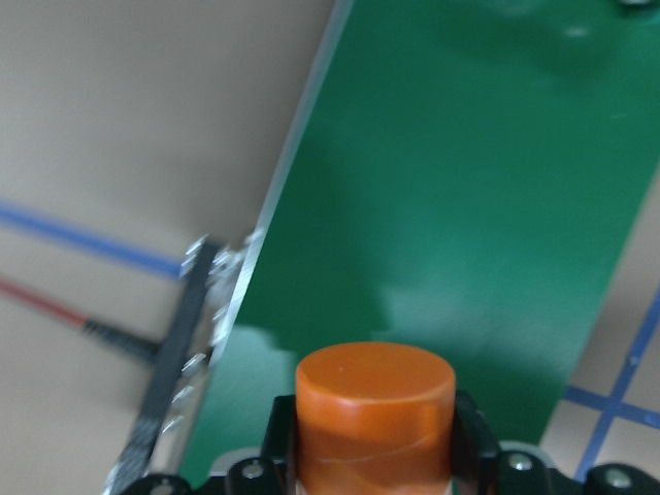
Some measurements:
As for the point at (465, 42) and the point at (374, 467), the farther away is the point at (465, 42).
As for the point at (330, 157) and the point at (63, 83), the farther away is the point at (63, 83).
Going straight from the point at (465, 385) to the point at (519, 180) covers 8.9 cm.
